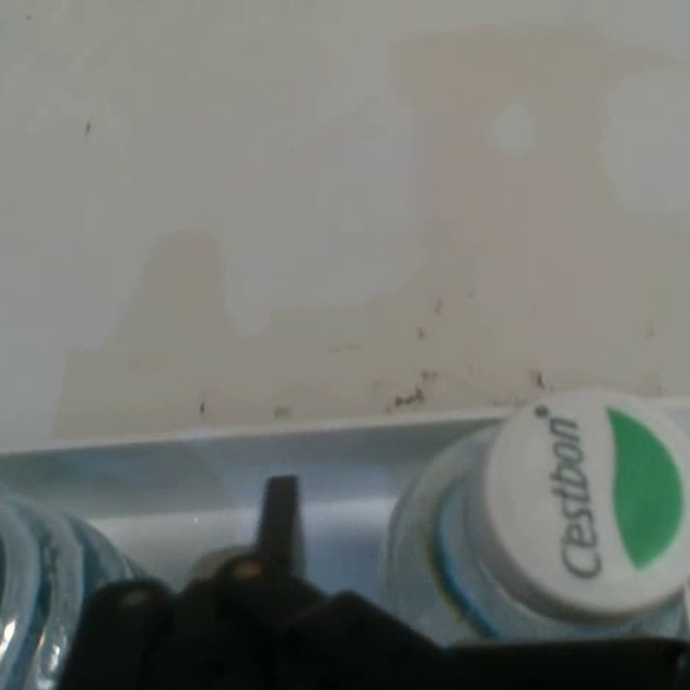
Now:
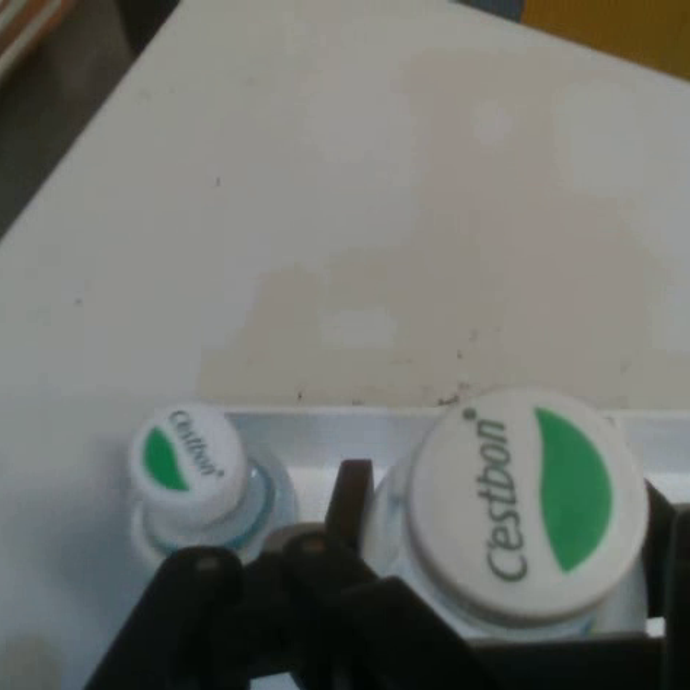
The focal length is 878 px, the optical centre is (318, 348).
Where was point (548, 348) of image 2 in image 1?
[542, 316]
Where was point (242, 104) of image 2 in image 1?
[119, 25]
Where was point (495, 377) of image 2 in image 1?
[472, 362]
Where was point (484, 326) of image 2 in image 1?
[452, 293]
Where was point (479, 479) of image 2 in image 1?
moved
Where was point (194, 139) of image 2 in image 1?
[56, 75]
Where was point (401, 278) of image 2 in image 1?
[336, 237]
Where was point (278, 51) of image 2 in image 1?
out of view
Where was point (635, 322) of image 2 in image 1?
[660, 271]
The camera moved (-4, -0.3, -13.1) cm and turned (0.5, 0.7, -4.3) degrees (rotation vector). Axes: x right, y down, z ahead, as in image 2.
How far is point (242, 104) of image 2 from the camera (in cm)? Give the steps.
Same point in image 1: (119, 25)
Lens distortion: small
Without the rotation = (119, 25) rotated by (-0.5, -0.7, 4.3) degrees = (133, 18)
Parallax in x = 133 - 242 = -109 px
Pixels from centre = 133 - 318 = -185 px
Depth = (focal length × move right - pixels from centre × move ahead) / parallax = (878 × (-4) - (-185) × (-13.1)) / (-109) = (-3512 - 2423.5) / (-109) = -5935.5 / (-109) = 54.5 cm
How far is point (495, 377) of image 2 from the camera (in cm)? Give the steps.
Same point in image 1: (472, 362)
Lens distortion: small
Without the rotation = (472, 362) rotated by (-0.5, -0.7, 4.3) degrees = (459, 381)
Parallax in x = 459 - 495 = -36 px
Pixels from centre = 459 - 318 = 141 px
Depth = (focal length × move right - pixels from centre × move ahead) / parallax = (878 × (-4) - 141 × (-13.1)) / (-36) = (-3512 - (-1847.1)) / (-36) = -1664.9 / (-36) = 46.2 cm
